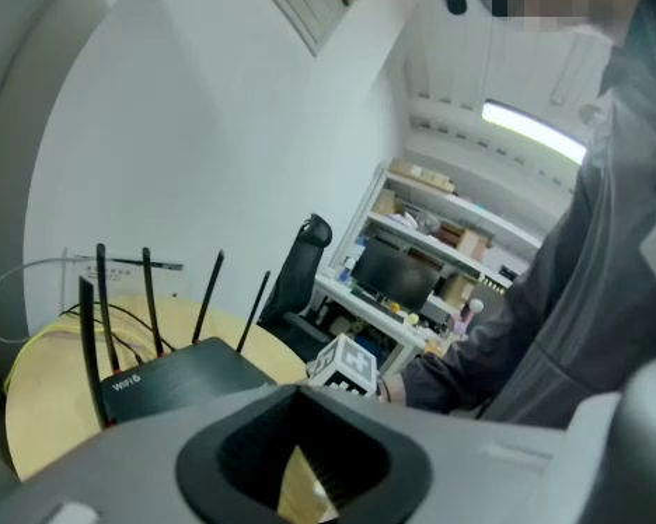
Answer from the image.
<question>the depth at the router located at (187, 373)?</question>
<answer>25.0 cm</answer>
<question>the depth at the spot at pixel (240, 220)?</question>
<answer>63.8 cm</answer>
<question>how far away is the spot at pixel (194, 111) from the camera in this shot</question>
<answer>37.5 cm</answer>
<question>What distance is the spot at pixel (360, 119) from the camera at?</question>
<answer>130.9 cm</answer>
<question>Tell me the distance from the viewpoint to the spot at pixel (402, 378).</question>
<answer>27.1 cm</answer>
<question>Can you tell if the spot at pixel (139, 407) is closer to the camera than the spot at pixel (475, 300)? (yes/no)</question>
<answer>yes</answer>
<question>So how far away from us is the spot at pixel (237, 355) in this picture?</question>
<answer>35.7 cm</answer>
